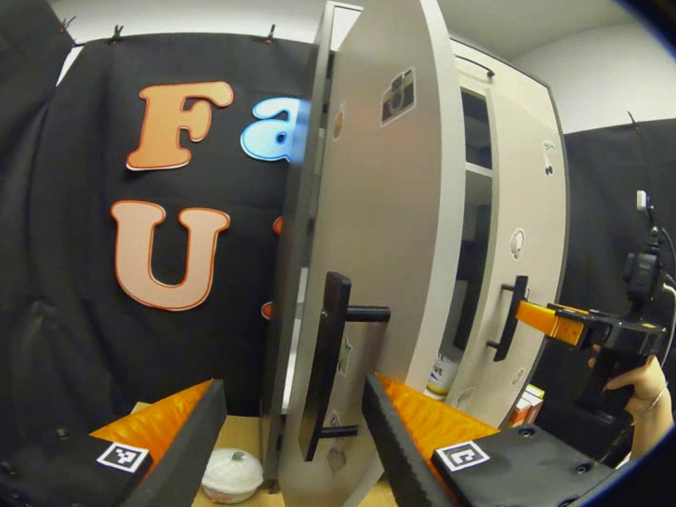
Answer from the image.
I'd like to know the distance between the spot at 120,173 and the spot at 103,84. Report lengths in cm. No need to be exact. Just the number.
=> 32
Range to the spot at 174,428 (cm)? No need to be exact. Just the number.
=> 8
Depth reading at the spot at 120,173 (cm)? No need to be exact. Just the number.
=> 55
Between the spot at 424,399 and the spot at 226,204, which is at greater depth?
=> spot at 226,204
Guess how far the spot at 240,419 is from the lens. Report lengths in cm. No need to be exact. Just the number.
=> 69
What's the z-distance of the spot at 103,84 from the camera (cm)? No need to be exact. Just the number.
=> 48
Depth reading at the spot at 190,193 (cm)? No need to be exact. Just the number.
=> 63
